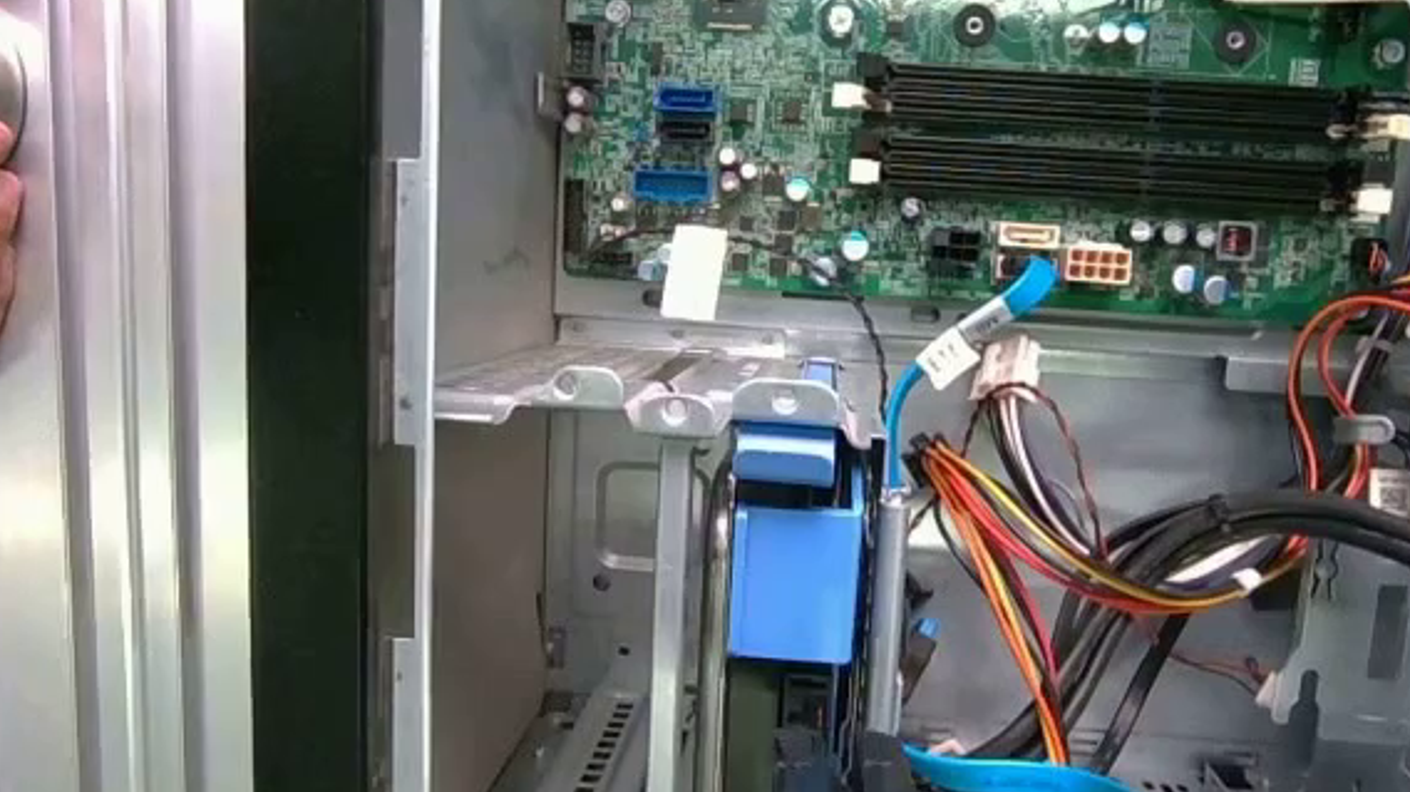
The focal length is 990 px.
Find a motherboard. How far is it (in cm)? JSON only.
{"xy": [912, 38], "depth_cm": 28.5}
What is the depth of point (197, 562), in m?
0.34
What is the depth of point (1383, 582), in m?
0.26
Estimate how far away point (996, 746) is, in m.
0.26
